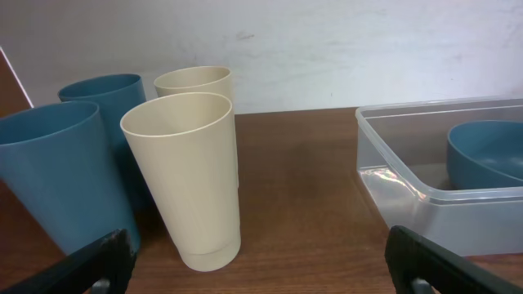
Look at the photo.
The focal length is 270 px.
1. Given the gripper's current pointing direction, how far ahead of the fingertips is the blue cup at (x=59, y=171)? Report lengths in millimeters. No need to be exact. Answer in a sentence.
Measured along the approach axis, the fingertips are short of the blue cup at (x=59, y=171) by 109 millimeters.
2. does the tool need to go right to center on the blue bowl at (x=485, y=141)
yep
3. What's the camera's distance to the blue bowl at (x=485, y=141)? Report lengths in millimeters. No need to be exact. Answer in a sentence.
The camera sees the blue bowl at (x=485, y=141) at a depth of 363 millimeters.
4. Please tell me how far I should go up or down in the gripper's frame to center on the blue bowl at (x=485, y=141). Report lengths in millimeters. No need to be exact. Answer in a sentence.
The up/down move of the end effector in its own frame that lines it up with the blue bowl at (x=485, y=141) is 80 millimeters down.
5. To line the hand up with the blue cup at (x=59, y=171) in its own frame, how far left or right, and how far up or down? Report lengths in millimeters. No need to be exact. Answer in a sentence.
To center the blue cup at (x=59, y=171) on the tool axis, the gripper moves 162 millimeters left and 38 millimeters down.
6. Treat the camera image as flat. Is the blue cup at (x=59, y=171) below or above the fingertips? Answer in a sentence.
The blue cup at (x=59, y=171) appears above the fingertips in the camera image.
